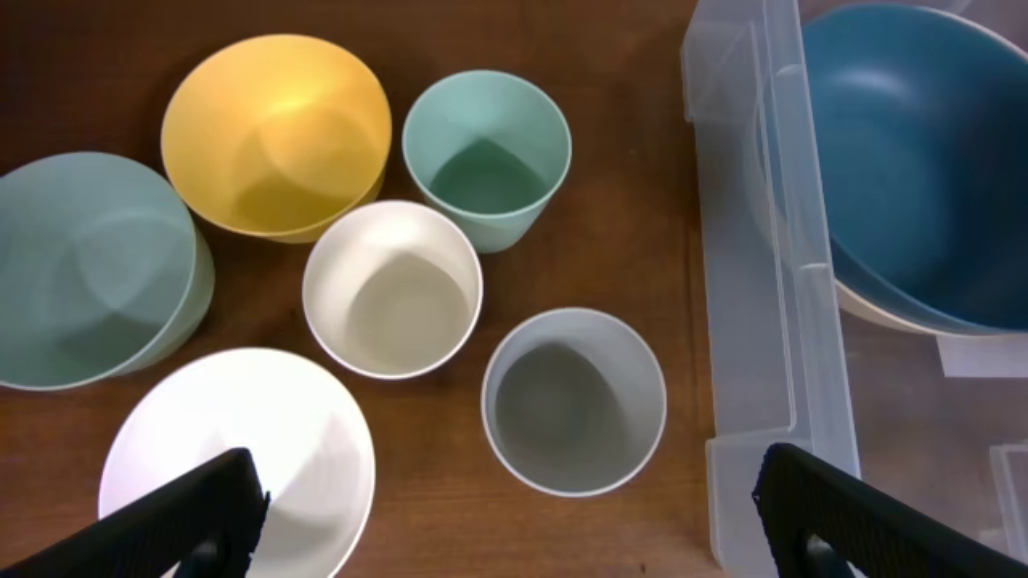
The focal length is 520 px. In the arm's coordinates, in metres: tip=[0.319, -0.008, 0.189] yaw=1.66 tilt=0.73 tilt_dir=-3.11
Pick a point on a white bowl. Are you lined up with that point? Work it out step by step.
White bowl: pixel (241, 408)
Where the gripper would land, going straight down: (496, 454)
Error right in the picture ≈ -0.133 m
Error up in the picture ≈ 0.020 m
Picture right, in the arm's axes = (cos(yaw), sin(yaw)) = (cos(1.66), sin(1.66)) = (-0.089, 0.996)
Picture up, in the arm's axes = (-sin(yaw), cos(yaw)) = (-0.996, -0.089)
Move = error right × picture right + error up × picture up = -0.133 × (-0.089, 0.996) + 0.020 × (-0.996, -0.089) = (-0.008, -0.134) m
New position = tip + move = (0.319, -0.008) + (-0.008, -0.134) = (0.311, -0.142) m
Length of the move = √((-0.008)² + (-0.134)²) = 0.134 m
Lined up (within 0.02 m)? 0.134 ≥ 0.02, so no
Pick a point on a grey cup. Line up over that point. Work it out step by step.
Grey cup: pixel (574, 400)
Where the gripper would land, going straight down: (496, 454)
Error right in the picture ≈ 0.044 m
Error up in the picture ≈ 0.027 m
Picture right, in the arm's axes = (cos(yaw), sin(yaw)) = (cos(1.66), sin(1.66)) = (-0.089, 0.996)
Picture up, in the arm's axes = (-sin(yaw), cos(yaw)) = (-0.996, -0.089)
Move = error right × picture right + error up × picture up = 0.044 × (-0.089, 0.996) + 0.027 × (-0.996, -0.089) = (-0.031, 0.041) m
New position = tip + move = (0.319, -0.008) + (-0.031, 0.041) = (0.288, 0.033) m
Length of the move = √((-0.031)² + 0.041²) = 0.051 m
Lined up before moving (within 0.02 m)? 0.051 ≥ 0.02, so no
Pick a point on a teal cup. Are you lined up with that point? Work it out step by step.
Teal cup: pixel (487, 158)
Where the gripper would land, going straight down: (496, 454)
Error right in the picture ≈ -0.007 m
Error up in the picture ≈ 0.166 m
Picture right, in the arm's axes = (cos(yaw), sin(yaw)) = (cos(1.66), sin(1.66)) = (-0.089, 0.996)
Picture up, in the arm's axes = (-sin(yaw), cos(yaw)) = (-0.996, -0.089)
Move = error right × picture right + error up × picture up = -0.007 × (-0.089, 0.996) + 0.166 × (-0.996, -0.089) = (-0.165, -0.022) m
New position = tip + move = (0.319, -0.008) + (-0.165, -0.022) = (0.154, -0.030) m
Length of the move = √((-0.165)² + (-0.022)²) = 0.166 m
Lined up (within 0.02 m)? 0.166 ≥ 0.02, so no
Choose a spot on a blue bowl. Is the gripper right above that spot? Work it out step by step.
Blue bowl: pixel (922, 161)
Where the gripper would land, going straight down: (496, 454)
Error right in the picture ≈ 0.280 m
Error up in the picture ≈ 0.184 m
Picture right, in the arm's axes = (cos(yaw), sin(yaw)) = (cos(1.66), sin(1.66)) = (-0.089, 0.996)
Picture up, in the arm's axes = (-sin(yaw), cos(yaw)) = (-0.996, -0.089)
Move = error right × picture right + error up × picture up = 0.280 × (-0.089, 0.996) + 0.184 × (-0.996, -0.089) = (-0.208, 0.263) m
New position = tip + move = (0.319, -0.008) + (-0.208, 0.263) = (0.111, 0.255) m
Length of the move = √((-0.208)² + 0.263²) = 0.335 m
Lined up (within 0.02 m)? 0.335 ≥ 0.02, so no
